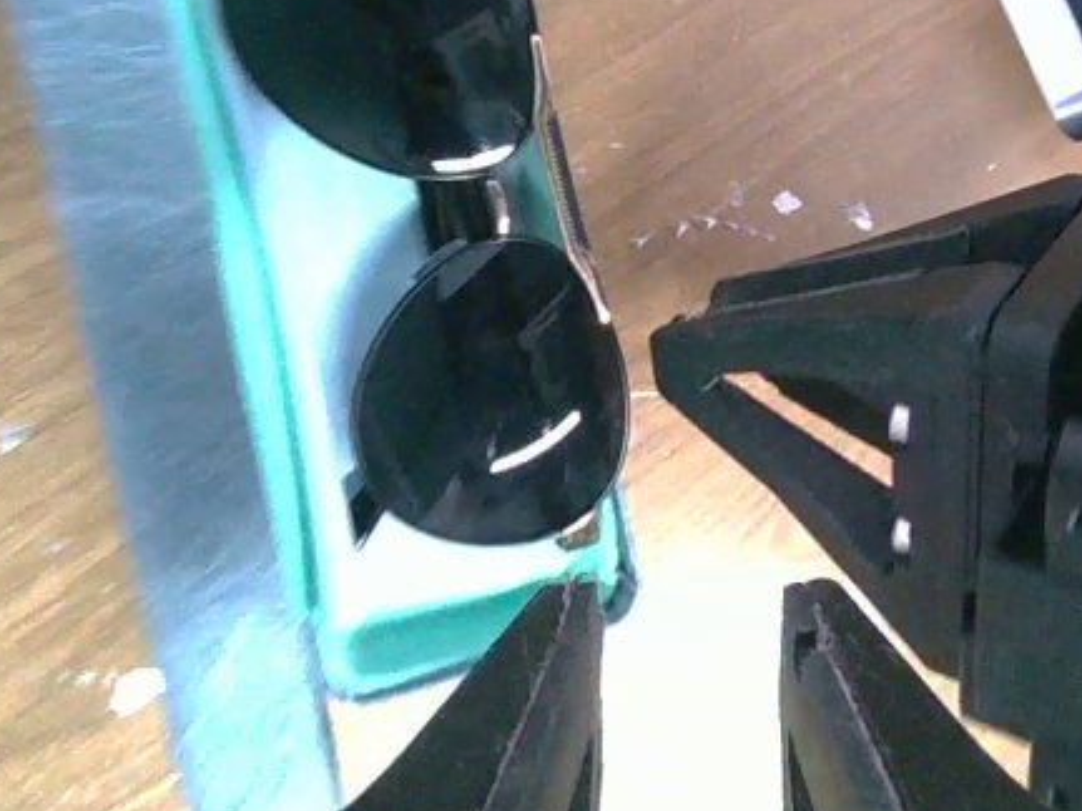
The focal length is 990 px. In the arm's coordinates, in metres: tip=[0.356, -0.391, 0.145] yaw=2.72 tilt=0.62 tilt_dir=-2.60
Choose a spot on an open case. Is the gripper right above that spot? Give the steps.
Open case: at (425, 613)
Where the gripper would land: (484, 494)
Error right in the picture ≈ -0.009 m
Error up in the picture ≈ -0.026 m
Picture right, in the arm's axes = (cos(yaw), sin(yaw)) = (cos(2.72), sin(2.72)) = (-0.912, 0.409)
Picture up, in the arm's axes = (-sin(yaw), cos(yaw)) = (-0.409, -0.912)
Move = error right × picture right + error up × picture up = -0.009 × (-0.912, 0.409) + (-0.026) × (-0.409, -0.912) = (0.019, 0.020) m
New position = tip + move = (0.356, -0.391) + (0.019, 0.020) = (0.375, -0.371) m
Length of the move = √(0.019² + 0.020²) = 0.028 m
Lined up (within 0.02 m)? 0.028 ≥ 0.02, so no
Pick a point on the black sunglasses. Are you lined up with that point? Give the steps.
Black sunglasses: at (450, 182)
Where the gripper would land: (484, 494)
Error right in the picture ≈ -0.006 m
Error up in the picture ≈ 0.062 m
Picture right, in the arm's axes = (cos(yaw), sin(yaw)) = (cos(2.72), sin(2.72)) = (-0.912, 0.409)
Picture up, in the arm's axes = (-sin(yaw), cos(yaw)) = (-0.409, -0.912)
Move = error right × picture right + error up × picture up = -0.006 × (-0.912, 0.409) + 0.062 × (-0.409, -0.912) = (-0.020, -0.059) m
New position = tip + move = (0.356, -0.391) + (-0.020, -0.059) = (0.336, -0.450) m
Length of the move = √((-0.020)² + (-0.059)²) = 0.062 m
Lined up (within 0.02 m)? 0.062 ≥ 0.02, so no
